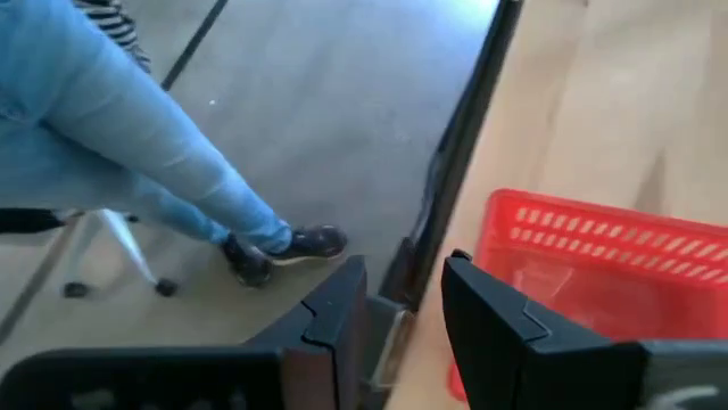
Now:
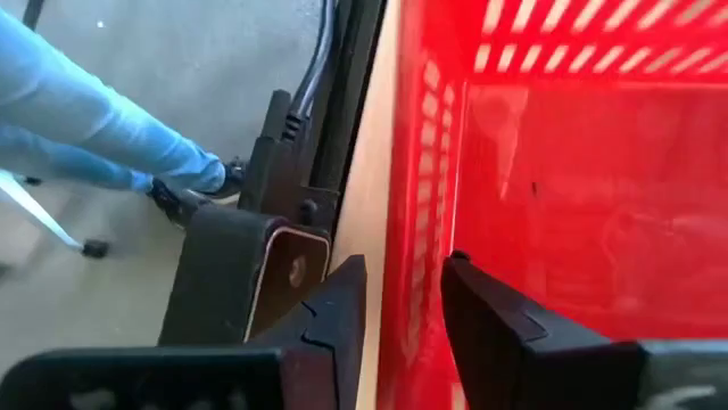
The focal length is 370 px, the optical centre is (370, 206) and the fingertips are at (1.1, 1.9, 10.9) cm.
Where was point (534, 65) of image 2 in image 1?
[552, 244]
